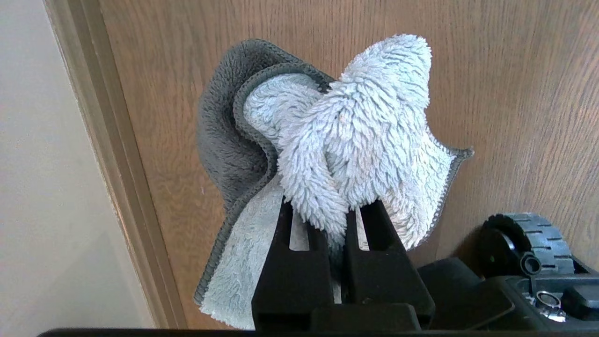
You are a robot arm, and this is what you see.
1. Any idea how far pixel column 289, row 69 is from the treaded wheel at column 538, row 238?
47.6 cm
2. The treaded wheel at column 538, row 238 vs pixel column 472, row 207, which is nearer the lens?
the treaded wheel at column 538, row 238
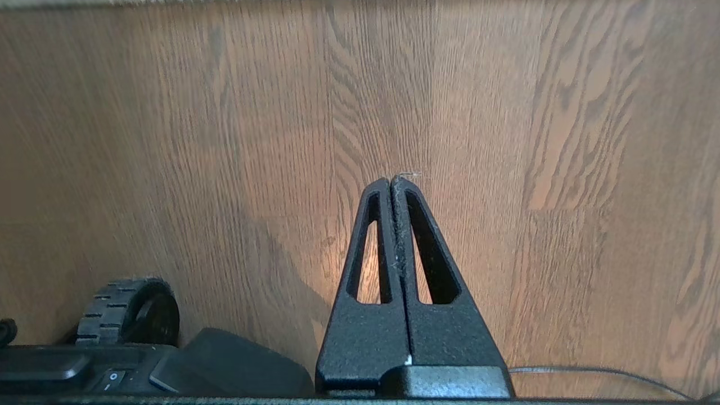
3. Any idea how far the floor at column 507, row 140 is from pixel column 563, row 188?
10.4 cm
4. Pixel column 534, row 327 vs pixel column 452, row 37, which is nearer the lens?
pixel column 452, row 37
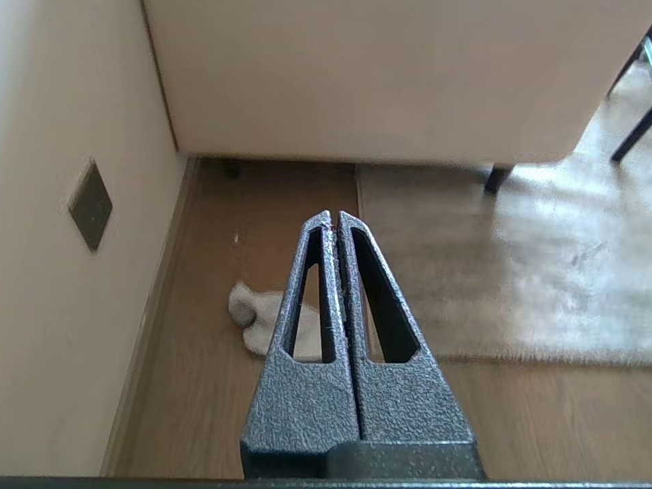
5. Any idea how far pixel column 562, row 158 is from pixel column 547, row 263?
22.7 cm
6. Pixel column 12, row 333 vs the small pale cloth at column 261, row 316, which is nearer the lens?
pixel column 12, row 333
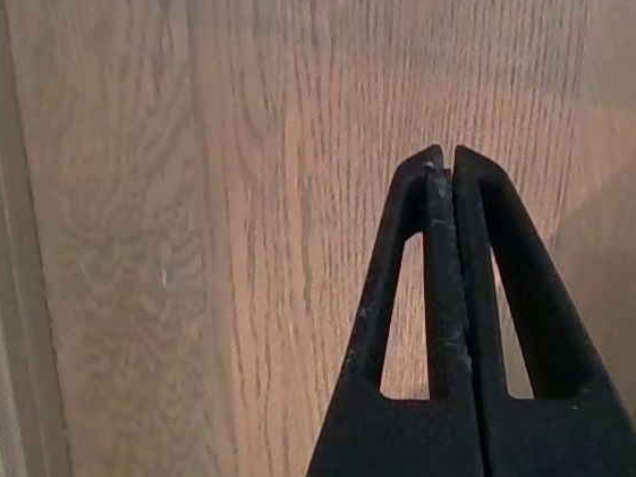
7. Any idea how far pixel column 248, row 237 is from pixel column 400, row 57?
16.6 cm
